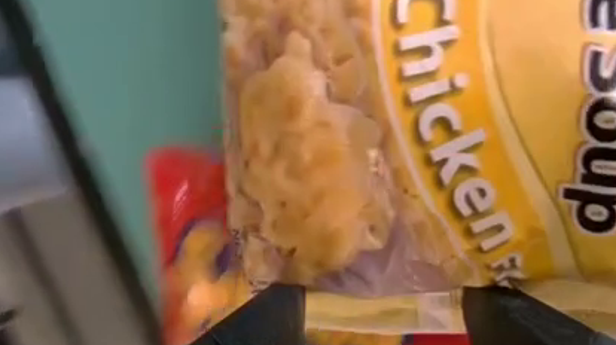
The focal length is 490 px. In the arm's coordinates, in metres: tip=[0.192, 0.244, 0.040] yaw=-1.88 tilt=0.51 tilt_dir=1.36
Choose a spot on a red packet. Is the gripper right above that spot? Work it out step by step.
Red packet: pixel (186, 211)
Spot straight below the gripper: (398, 304)
Gap right in the picture ~ -0.069 m
Gap up in the picture ~ 0.007 m
Picture right, in the arm's axes = (cos(yaw), sin(yaw)) = (cos(-1.88), sin(-1.88)) = (-0.304, -0.953)
Picture up, in the arm's axes = (-sin(yaw), cos(yaw)) = (0.953, -0.304)
Move = gap right * picture right + gap up * picture up = -0.069 * (-0.304, -0.953) + 0.007 * (0.953, -0.304) = (0.028, 0.064) m
New position = tip + move = (0.192, 0.244) + (0.028, 0.064) = (0.220, 0.308) m
Length of the move = sqrt(0.028**2 + 0.064**2) = 0.070 m
Lined up (within 0.02 m)? 0.070 >= 0.02, so no
